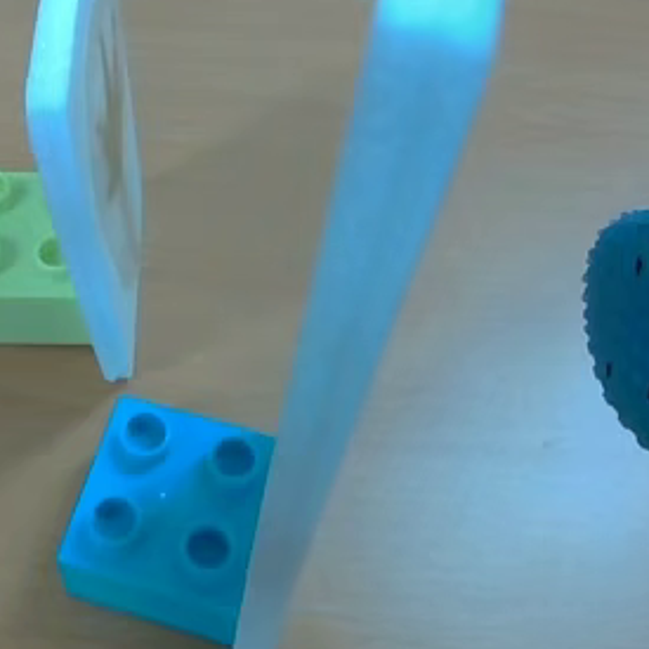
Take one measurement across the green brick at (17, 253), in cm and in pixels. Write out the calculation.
Actual size ≈ 3.5 cm
Edge pixels: (7, 173), (29, 342)
Apparent size = √((29 − 7)² + (342 − 173)²) = 170 px
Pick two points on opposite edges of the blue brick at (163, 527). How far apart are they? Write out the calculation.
Actual size ≈ 3.6 cm
Edge pixels: (138, 617), (197, 413)
Apparent size = √((197 − 138)² + (617 − 413)²) = 212 px
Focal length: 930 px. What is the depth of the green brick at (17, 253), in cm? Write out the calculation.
Depth = focal length × actual size ÷ apparent size = 930 × 3.5 ÷ 170 = 19.1 cm
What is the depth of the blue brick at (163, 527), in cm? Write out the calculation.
Depth = focal length × actual size ÷ apparent size = 930 × 3.6 ÷ 212 = 15.8 cm
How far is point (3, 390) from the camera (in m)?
0.191
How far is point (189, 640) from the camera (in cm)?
16.3
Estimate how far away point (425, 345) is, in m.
0.201
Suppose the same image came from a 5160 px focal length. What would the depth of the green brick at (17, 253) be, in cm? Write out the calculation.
Depth = focal length × actual size ÷ apparent size = 5160 × 3.5 ÷ 170 = 106.2 cm
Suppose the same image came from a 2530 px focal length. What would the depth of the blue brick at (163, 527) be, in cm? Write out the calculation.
Depth = focal length × actual size ÷ apparent size = 2530 × 3.6 ÷ 212 = 43.0 cm
